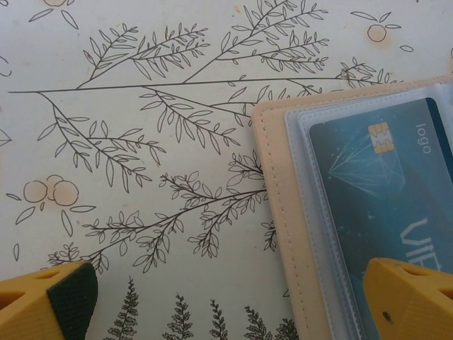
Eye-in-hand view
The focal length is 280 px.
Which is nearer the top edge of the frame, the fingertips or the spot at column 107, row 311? the fingertips
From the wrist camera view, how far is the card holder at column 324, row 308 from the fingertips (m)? 0.039 m
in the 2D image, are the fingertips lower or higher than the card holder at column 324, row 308 higher
